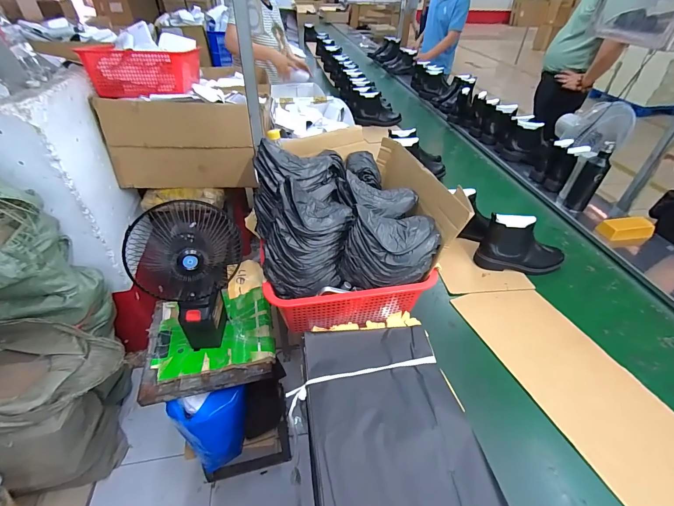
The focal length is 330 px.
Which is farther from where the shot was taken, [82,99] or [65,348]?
[82,99]

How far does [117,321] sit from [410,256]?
1315 millimetres

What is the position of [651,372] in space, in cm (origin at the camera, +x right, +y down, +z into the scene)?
(72.1, 27.3, 74.6)

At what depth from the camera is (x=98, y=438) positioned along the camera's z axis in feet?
3.664

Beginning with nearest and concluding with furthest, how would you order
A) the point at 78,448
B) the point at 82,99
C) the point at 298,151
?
1. the point at 298,151
2. the point at 78,448
3. the point at 82,99

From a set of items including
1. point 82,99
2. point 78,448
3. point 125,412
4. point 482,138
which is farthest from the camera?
point 482,138

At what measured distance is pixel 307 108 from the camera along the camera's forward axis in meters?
1.653

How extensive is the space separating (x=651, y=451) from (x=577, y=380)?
15.9 cm

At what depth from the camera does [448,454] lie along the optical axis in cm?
49.9

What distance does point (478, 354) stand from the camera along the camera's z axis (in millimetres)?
747

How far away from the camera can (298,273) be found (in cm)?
66.2

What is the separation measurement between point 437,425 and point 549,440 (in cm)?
26.9

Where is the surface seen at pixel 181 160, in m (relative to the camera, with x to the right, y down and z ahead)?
(-0.626, -0.372, 1.311)

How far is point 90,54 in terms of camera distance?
1174 mm

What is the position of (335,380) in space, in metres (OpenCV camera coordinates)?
(-0.004, 0.227, 0.580)

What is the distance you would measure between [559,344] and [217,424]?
877 millimetres

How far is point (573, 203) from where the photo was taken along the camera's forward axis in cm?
119.8

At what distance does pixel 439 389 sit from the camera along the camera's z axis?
1.886ft

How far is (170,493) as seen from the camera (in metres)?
1.160

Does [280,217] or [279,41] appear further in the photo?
[279,41]

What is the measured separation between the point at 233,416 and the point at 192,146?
1000mm

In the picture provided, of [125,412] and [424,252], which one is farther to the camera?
[125,412]

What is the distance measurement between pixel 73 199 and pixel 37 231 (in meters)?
0.159
